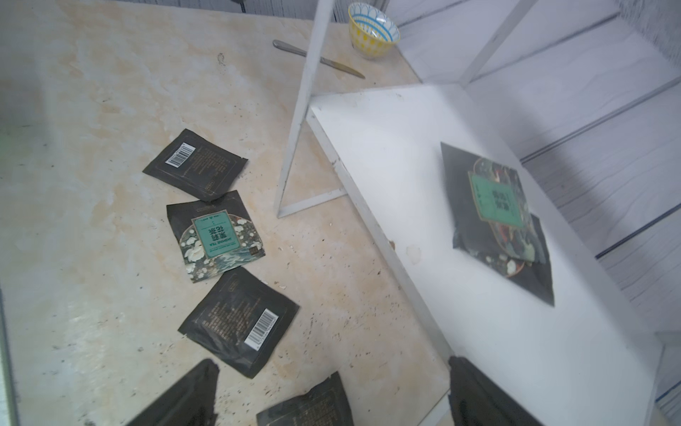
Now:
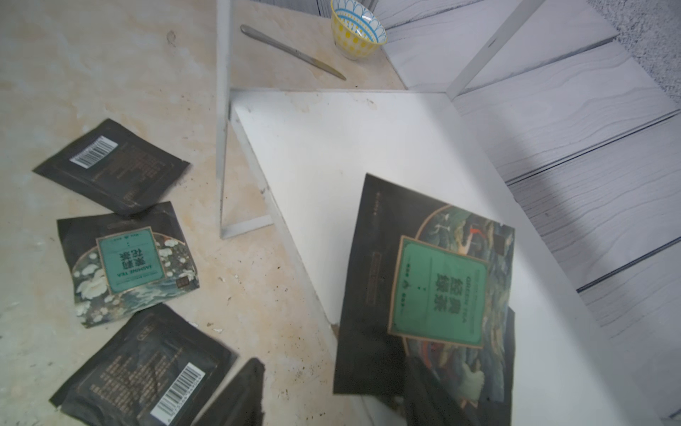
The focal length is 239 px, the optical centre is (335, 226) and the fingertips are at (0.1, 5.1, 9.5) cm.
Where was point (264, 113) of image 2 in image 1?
[330, 110]
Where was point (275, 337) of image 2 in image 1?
[325, 293]
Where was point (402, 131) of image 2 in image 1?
[424, 115]
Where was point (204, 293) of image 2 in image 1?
[269, 259]
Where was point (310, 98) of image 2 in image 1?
[356, 96]
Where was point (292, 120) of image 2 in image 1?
[346, 113]
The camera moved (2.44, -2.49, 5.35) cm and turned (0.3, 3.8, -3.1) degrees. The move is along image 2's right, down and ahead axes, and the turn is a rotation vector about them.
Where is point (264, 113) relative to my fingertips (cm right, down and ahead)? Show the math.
Match in image 1: (330, 110)
Lens distortion: small
Without the rotation = (330, 110) rotated by (-0.3, -3.8, 3.1) degrees = (320, 111)
Disparity in x = 320 - 264 = 56 px
Pixels from centre = 320 - 335 = -15 px
Depth = (focal length × move right - pixels from centre × move ahead) / disparity = (239 × 2.44 - (-15) × 5.35) / 56 = (583.16 - (-80.25)) / 56 = 663.41 / 56 = 11.8 cm
Right of the camera ≈ -3.5 cm
Down from the camera ≈ -5.2 cm
From the fingertips = (right, down, depth) - fingertips = (-3.5, -5.2, 11.8) - (0.1, 5.1, 9.5) = (-3.6, -10.3, 2.3) cm
Between the fingers? no
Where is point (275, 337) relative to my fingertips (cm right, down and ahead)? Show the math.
Match in image 1: (325, 293)
Lens distortion: small
Without the rotation = (325, 293) rotated by (-0.3, -3.8, 3.1) degrees = (305, 294)
Disparity in y = 294 - 337 = -43 px
Pixels from centre = 294 - 226 = 68 px
Depth = (focal length × move down - pixels from centre × move ahead) / disparity = (239 × (-2.49) - 68 × 5.35) / (-43) = (-595.11 - 363.8) / (-43) = -958.91 / (-43) = 22.3 cm
Right of the camera ≈ -5.7 cm
Down from the camera ≈ 9.6 cm
From the fingertips = (right, down, depth) - fingertips = (-5.7, 9.6, 22.3) - (0.1, 5.1, 9.5) = (-5.8, 4.5, 12.8) cm
Between the fingers? no
